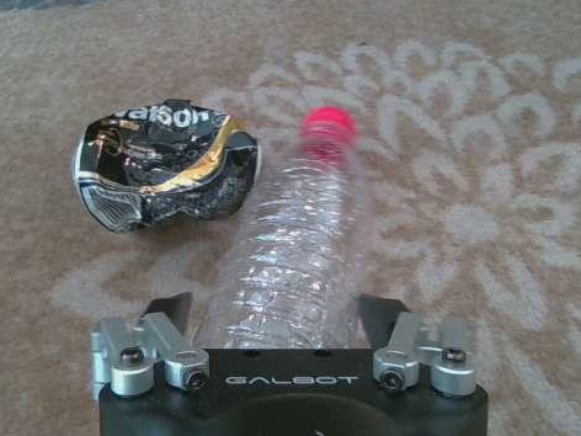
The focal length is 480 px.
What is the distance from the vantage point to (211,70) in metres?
0.40

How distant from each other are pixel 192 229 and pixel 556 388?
0.19 metres

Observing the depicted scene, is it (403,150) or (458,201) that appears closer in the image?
(458,201)

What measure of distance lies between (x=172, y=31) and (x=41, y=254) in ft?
0.90

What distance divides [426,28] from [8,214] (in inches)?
15.02

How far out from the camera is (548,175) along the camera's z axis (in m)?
0.31

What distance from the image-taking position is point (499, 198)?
0.30m

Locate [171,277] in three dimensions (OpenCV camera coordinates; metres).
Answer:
(-0.063, 0.032, 0.254)

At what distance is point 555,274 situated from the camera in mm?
259

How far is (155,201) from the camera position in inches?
9.59

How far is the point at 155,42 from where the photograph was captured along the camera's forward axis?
1.430ft

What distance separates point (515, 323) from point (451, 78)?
0.723 ft

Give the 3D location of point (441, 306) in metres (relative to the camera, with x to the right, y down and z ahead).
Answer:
(0.073, 0.043, 0.245)

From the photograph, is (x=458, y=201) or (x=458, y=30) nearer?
(x=458, y=201)

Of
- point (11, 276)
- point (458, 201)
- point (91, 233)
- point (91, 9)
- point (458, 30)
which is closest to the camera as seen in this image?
point (11, 276)

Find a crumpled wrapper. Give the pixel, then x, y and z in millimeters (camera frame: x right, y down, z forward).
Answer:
(164, 179), at (-68, -21, 255)

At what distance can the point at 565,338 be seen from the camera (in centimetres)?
23.4

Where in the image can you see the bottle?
(287, 255)

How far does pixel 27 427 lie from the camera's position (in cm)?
20.0
